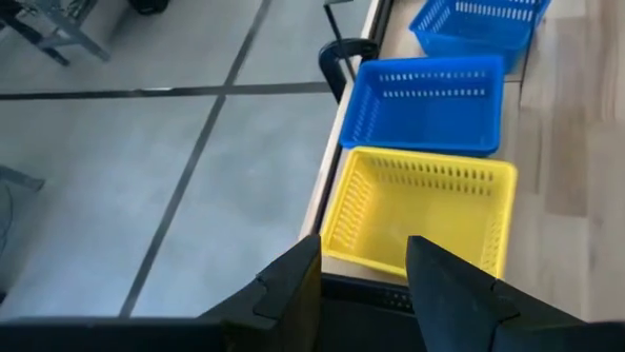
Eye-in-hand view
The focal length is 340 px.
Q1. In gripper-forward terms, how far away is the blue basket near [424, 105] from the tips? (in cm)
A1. 32.1 centimeters more.

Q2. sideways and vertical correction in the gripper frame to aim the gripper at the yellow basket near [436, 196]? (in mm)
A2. You'd move 92 millimeters to the right and 72 millimeters down.

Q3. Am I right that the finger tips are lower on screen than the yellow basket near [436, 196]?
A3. Yes.

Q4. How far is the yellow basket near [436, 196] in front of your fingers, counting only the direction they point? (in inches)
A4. Close to 9.6 inches.

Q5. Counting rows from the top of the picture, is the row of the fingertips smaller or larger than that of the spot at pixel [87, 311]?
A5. The row number is smaller for the fingertips.

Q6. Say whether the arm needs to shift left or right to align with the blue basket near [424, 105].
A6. The answer is right.

